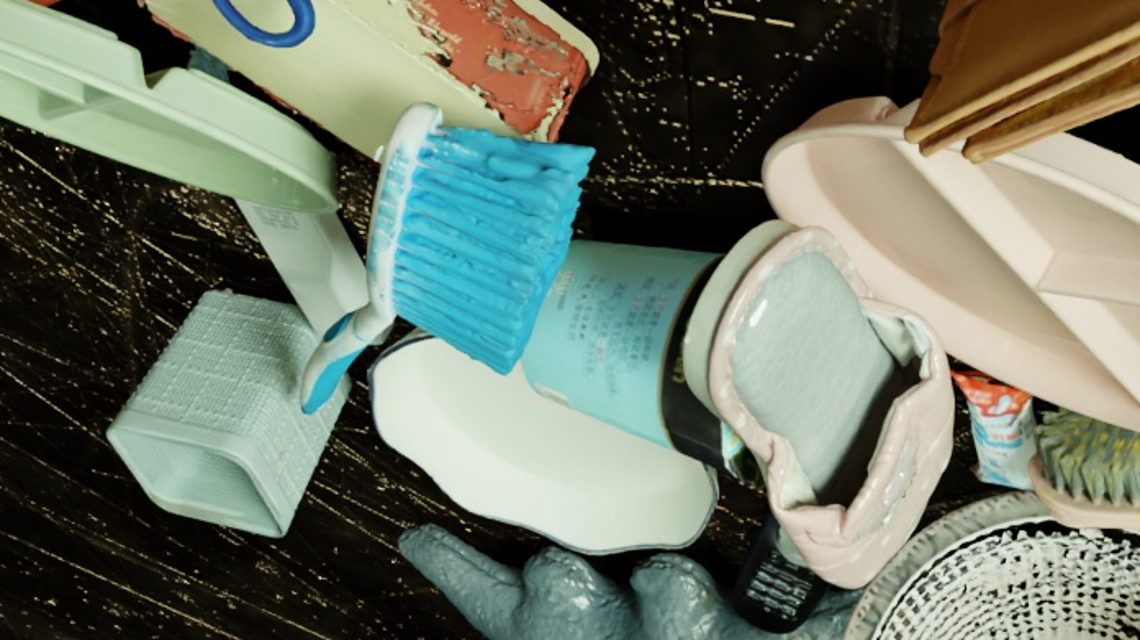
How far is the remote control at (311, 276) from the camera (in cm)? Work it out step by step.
Edge pixels: (238, 199), (320, 337)
True size across the view ≈ 8.6 cm
Size in pixels = √((320 - 238)² + (337 - 199)²) = 161 px
Focal length ≈ 1500 px
Depth = focal length · true size / size in pixels = 1500 · 8.6 / 161 = 80.1 cm
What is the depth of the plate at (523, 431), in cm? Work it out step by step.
Edge pixels: (370, 367), (699, 537)
True size across the view ≈ 20.8 cm
Size in pixels = √((699 - 370)² + (537 - 367)²) = 370 px
Depth = focal length · true size / size in pixels = 1500 · 20.8 / 370 = 84.3 cm
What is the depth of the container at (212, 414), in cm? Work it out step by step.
Edge pixels: (279, 303), (181, 516)
True size across the view ≈ 13.6 cm
Size in pixels = √((279 - 181)² + (516 - 303)²) = 234 px
Depth = focal length · true size / size in pixels = 1500 · 13.6 / 234 = 87.2 cm
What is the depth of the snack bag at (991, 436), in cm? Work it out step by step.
Edge pixels: (988, 376), (1016, 489)
True size across the view ≈ 5.7 cm
Size in pixels = √((1016 - 988)² + (489 - 376)²) = 116 px
Depth = focal length · true size / size in pixels = 1500 · 5.7 / 116 = 73.7 cm
